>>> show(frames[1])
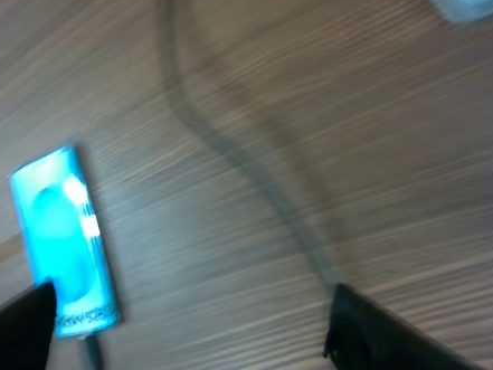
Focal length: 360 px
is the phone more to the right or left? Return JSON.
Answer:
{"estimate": "left"}
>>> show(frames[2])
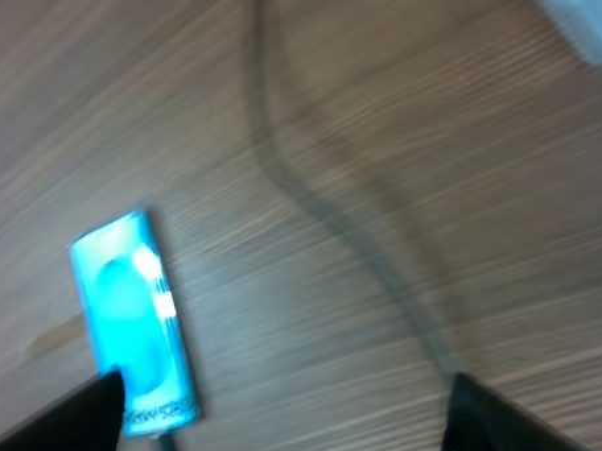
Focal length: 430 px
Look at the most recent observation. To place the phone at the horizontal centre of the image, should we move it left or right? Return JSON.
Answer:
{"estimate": "right"}
